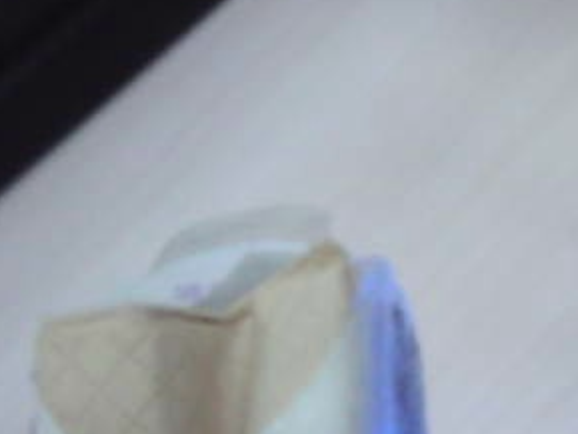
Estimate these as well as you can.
Verify: the surface at x=369, y=21 has smaller depth from the camera than the surface at x=471, y=231.
nope
From where this photo was taken, how far away is the surface at x=399, y=279? A rough figure will do.
25 cm
Which would the camera see as farther away: the surface at x=499, y=255 or the surface at x=275, y=117?
the surface at x=275, y=117
camera to the surface at x=515, y=151 distance pls
A rough figure will do.
26 cm
Checking: how far is the surface at x=465, y=173 from my camera right now? A rough figure will do.
26 cm
Let me check the distance from the surface at x=399, y=279 to the surface at x=515, y=151. A rough figure will do.
5 cm
